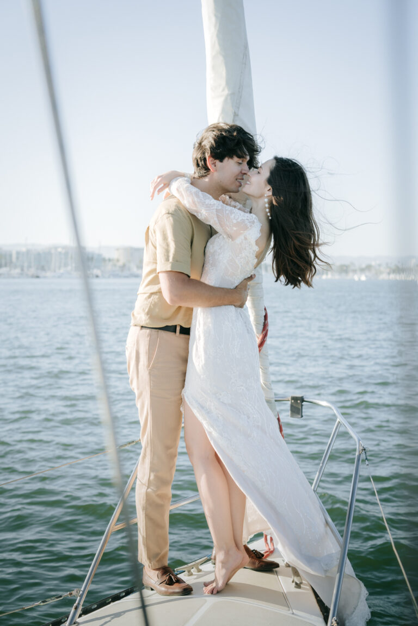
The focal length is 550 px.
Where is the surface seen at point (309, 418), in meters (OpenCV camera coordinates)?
(1.62, 1.70, 8.82)

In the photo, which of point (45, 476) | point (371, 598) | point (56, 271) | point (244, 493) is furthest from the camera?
point (56, 271)

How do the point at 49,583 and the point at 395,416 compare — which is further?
the point at 395,416

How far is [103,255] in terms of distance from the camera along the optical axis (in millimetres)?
27438

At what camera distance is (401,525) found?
15.6 ft

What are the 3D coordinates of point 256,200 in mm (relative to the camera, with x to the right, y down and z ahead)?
(191, -458, 2225)

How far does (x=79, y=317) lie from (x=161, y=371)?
36041 mm

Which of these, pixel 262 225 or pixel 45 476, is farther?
pixel 45 476

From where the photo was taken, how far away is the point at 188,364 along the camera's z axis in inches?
85.0

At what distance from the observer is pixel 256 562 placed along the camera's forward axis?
229 centimetres

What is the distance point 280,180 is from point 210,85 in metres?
0.57

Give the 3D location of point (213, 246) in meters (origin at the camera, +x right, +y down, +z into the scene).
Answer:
(0.02, -0.26, 2.16)

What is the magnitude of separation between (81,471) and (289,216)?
509 cm

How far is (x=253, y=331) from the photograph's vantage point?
7.38 ft

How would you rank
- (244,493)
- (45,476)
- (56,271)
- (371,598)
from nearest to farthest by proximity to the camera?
(244,493)
(371,598)
(45,476)
(56,271)

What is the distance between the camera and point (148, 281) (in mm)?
2158

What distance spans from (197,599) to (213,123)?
6.32ft

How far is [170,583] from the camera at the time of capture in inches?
82.9

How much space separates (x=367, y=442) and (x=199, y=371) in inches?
248

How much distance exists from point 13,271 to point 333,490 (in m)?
74.1

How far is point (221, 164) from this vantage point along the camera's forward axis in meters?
2.12

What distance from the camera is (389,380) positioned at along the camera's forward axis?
13969mm
